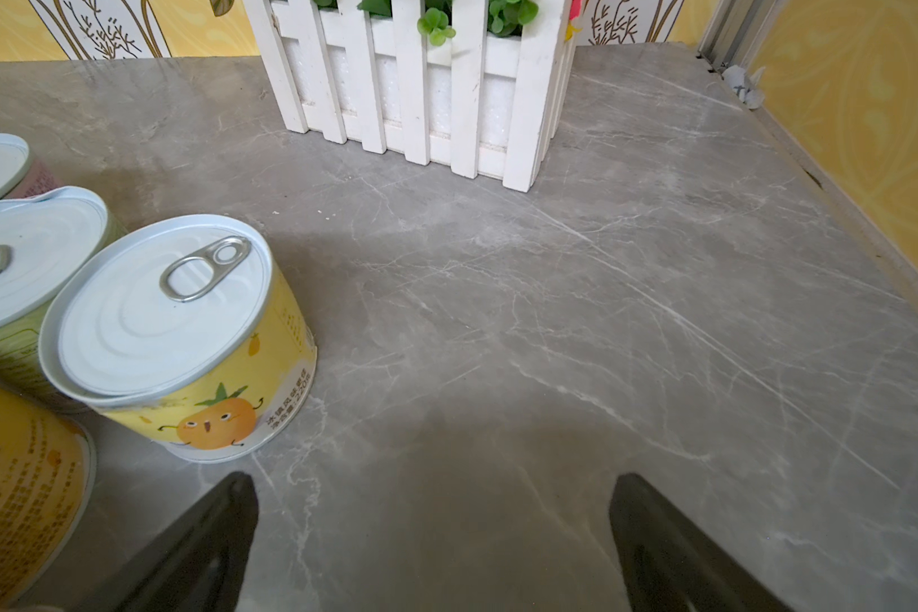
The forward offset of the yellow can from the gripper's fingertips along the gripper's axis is 5 centimetres.
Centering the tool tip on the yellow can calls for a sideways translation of 9 centimetres left.
